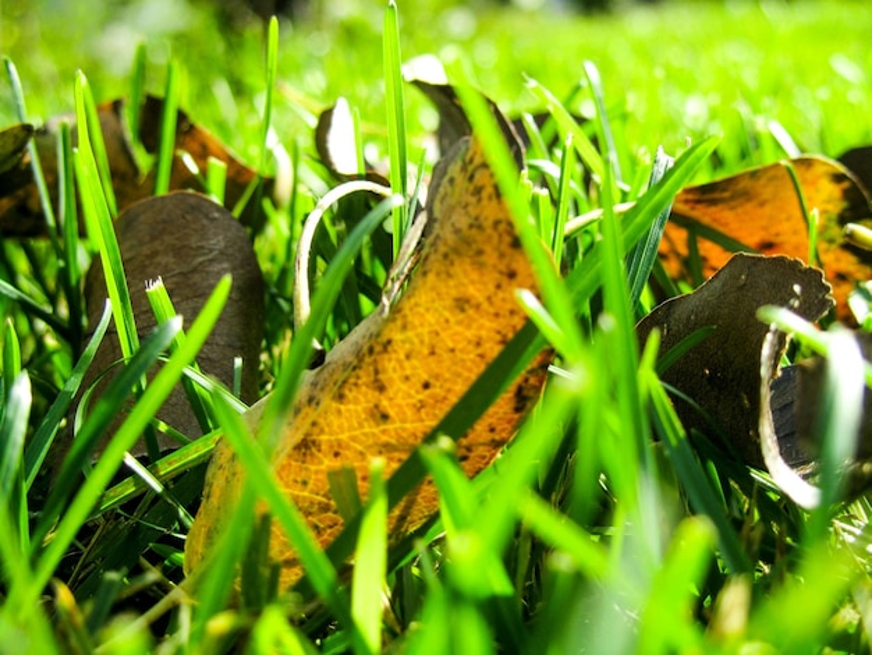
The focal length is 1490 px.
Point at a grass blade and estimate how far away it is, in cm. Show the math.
Location: (61, 403)
Opposite edges: (25, 485), (110, 307)
Size in the image = √((110 − 25)² + (485 − 307)²) = 197 px
Real size ≈ 2.7 cm
Distance = focal length × real size ÷ size in the image = 1490 × 2.7 ÷ 197 = 20.4 cm
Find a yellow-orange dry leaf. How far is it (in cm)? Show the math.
Location: (403, 370)
Opposite edges: (194, 566), (511, 223)
Size in the image = √((511 − 194)² + (566 − 223)²) = 467 px
Real size ≈ 5.7 cm
Distance = focal length × real size ÷ size in the image = 1490 × 5.7 ÷ 467 = 18.2 cm
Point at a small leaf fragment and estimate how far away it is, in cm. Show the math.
Location: (732, 343)
Opposite edges: (695, 427), (771, 257)
Size in the image = √((771 − 695)² + (427 − 257)²) = 186 px
Real size ≈ 2.5 cm
Distance = focal length × real size ÷ size in the image = 1490 × 2.5 ÷ 186 = 20.0 cm
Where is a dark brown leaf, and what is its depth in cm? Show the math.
Location: (188, 282)
Opposite edges: (166, 195), (199, 432)
Size in the image = √((199 − 166)² + (432 − 195)²) = 239 px
Real size ≈ 4.0 cm
Distance = focal length × real size ÷ size in the image = 1490 × 4.0 ÷ 239 = 24.9 cm
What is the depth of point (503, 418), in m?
0.183
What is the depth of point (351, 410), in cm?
18.2
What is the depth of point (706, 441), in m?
0.208
